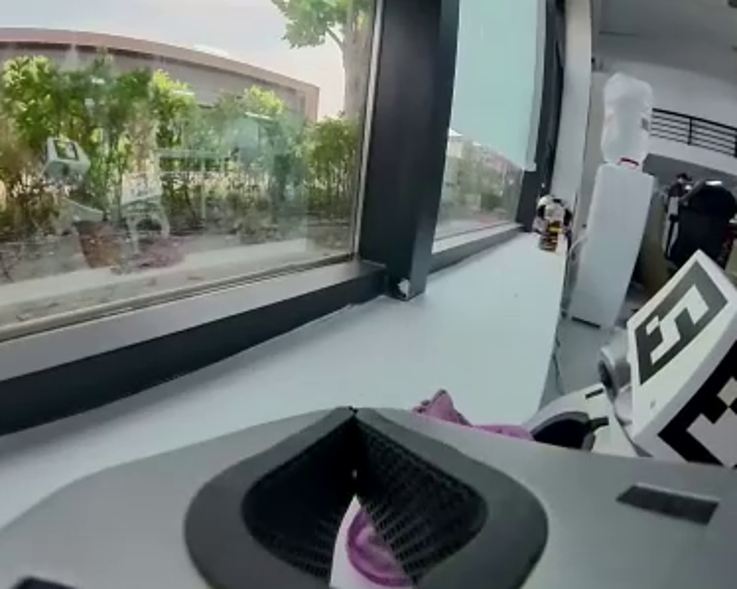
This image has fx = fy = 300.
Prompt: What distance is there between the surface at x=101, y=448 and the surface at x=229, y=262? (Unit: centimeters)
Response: about 26.8 centimeters

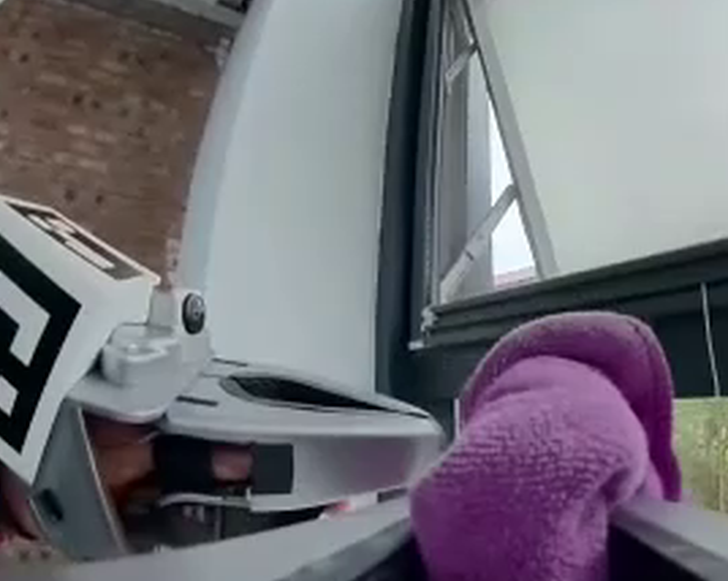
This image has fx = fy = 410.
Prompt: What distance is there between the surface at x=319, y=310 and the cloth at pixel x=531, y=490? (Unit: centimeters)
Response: about 54.9 centimeters

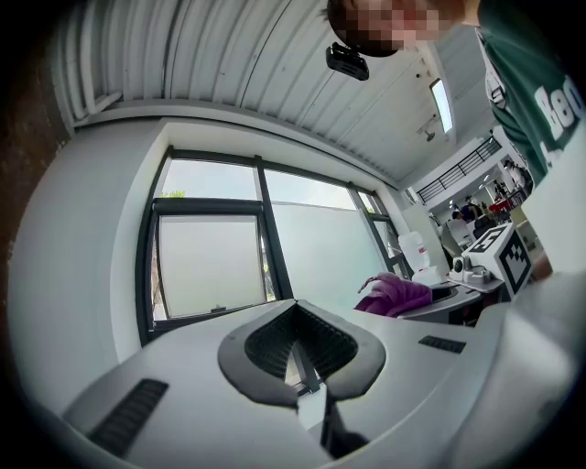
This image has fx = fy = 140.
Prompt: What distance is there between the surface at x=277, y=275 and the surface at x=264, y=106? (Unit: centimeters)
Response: about 164.9 centimeters

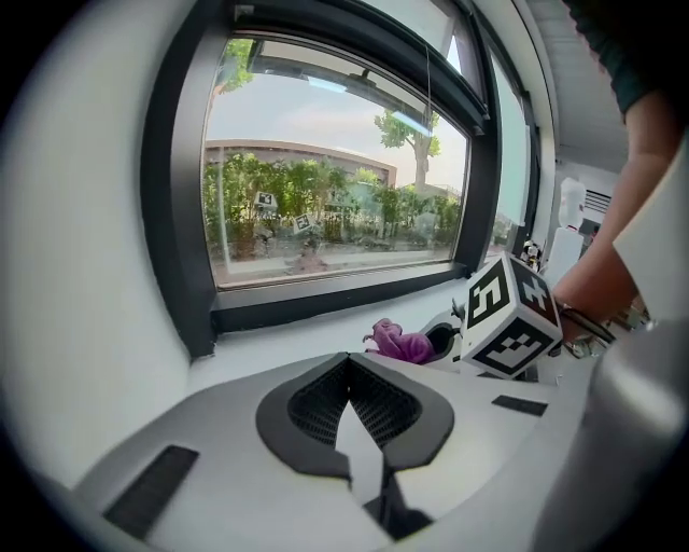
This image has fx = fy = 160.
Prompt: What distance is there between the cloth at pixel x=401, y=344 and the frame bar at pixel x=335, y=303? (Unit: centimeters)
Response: about 18.2 centimeters

